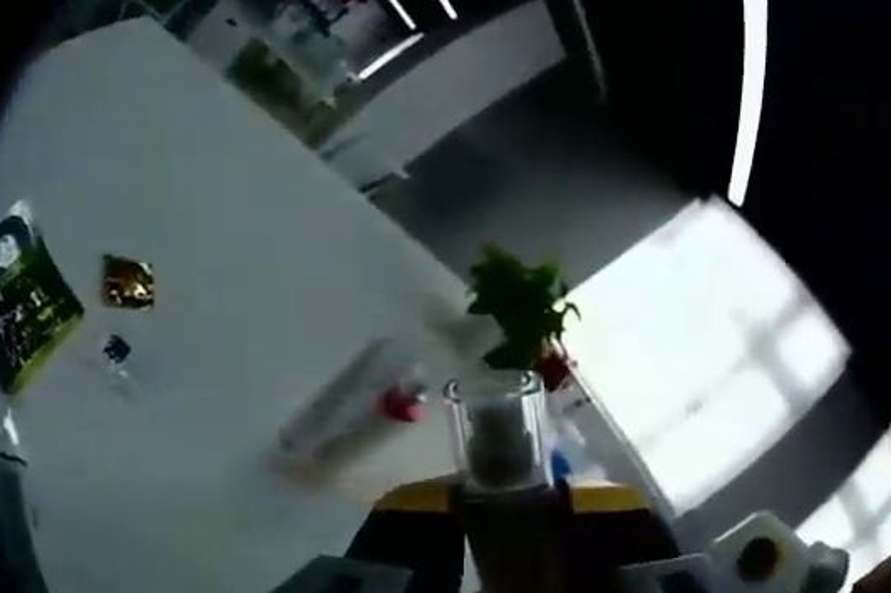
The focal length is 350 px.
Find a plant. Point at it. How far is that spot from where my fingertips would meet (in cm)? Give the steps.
Where the fingertips would meet: at (491, 462), depth ≈ 12.4 cm
Plant: at (521, 295), depth ≈ 105.5 cm
Forward = object depth - fingertip depth = 105.5 - 12.4 = 93.1 cm
Right of the fingertips ≈ 7.2 cm
Down from the fingertips ≈ -14.2 cm
Straight-line distance = √(forward² + right² + down²) = √(93.1² + 7.2² + (-14.2)²) = 94.5 cm
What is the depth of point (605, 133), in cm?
280.4
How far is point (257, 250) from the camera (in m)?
0.427
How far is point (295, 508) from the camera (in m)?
0.254
